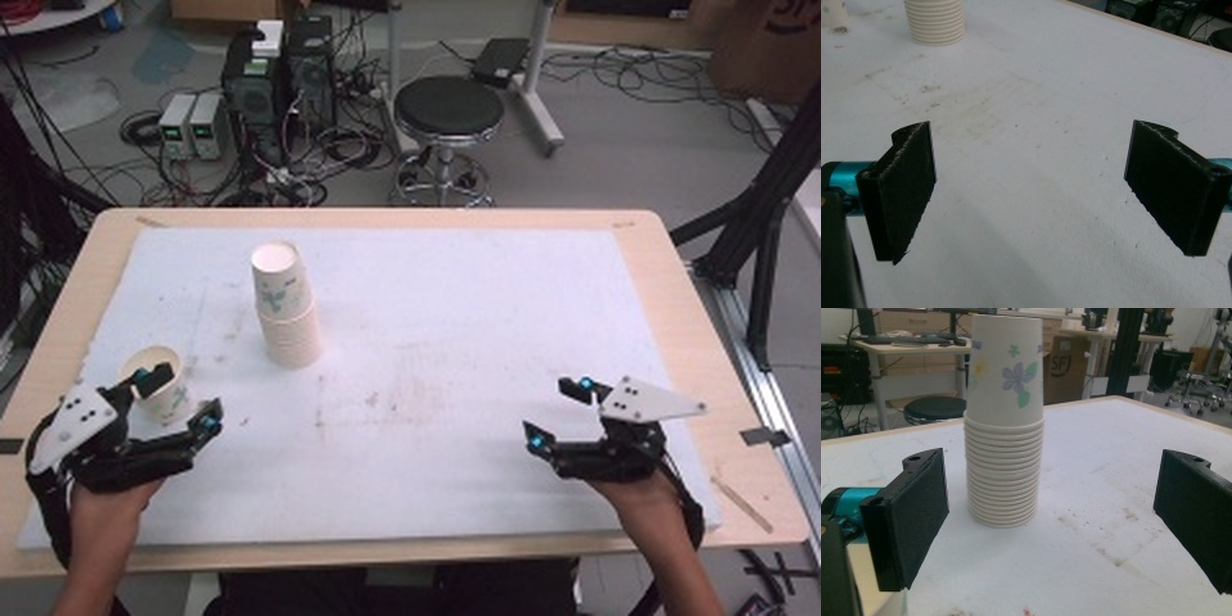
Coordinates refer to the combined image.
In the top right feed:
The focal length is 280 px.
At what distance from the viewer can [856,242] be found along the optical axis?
16.4 centimetres

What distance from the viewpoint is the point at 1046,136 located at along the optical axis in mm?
244

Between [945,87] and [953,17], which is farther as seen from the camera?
[953,17]

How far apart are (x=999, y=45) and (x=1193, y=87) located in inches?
9.15

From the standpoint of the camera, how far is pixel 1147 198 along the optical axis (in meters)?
0.102

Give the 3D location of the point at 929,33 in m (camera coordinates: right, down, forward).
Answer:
(-0.123, -0.152, 0.345)

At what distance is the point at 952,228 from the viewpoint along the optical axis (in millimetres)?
176

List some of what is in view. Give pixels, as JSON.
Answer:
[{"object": "single cup", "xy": [822, 12]}]

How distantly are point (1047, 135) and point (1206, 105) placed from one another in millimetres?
175

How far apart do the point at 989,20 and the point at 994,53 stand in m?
0.113

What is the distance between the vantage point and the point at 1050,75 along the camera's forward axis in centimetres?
31.8

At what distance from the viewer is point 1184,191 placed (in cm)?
8.3

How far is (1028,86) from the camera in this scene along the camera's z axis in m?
0.298

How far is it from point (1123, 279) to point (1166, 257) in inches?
1.31

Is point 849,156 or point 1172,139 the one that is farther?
point 849,156

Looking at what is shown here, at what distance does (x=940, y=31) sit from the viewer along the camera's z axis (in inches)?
13.61

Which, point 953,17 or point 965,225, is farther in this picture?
point 953,17

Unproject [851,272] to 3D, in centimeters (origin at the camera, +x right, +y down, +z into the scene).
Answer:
(-3.1, 2.1, 4.8)
